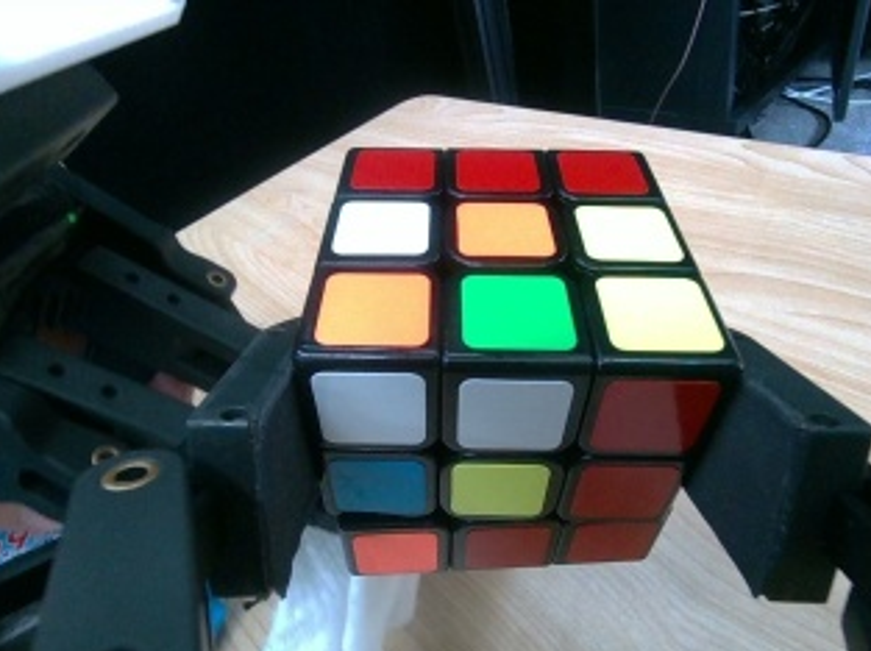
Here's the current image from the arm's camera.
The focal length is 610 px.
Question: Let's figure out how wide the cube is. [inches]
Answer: 2.2 inches

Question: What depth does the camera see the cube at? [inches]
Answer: 2.9 inches

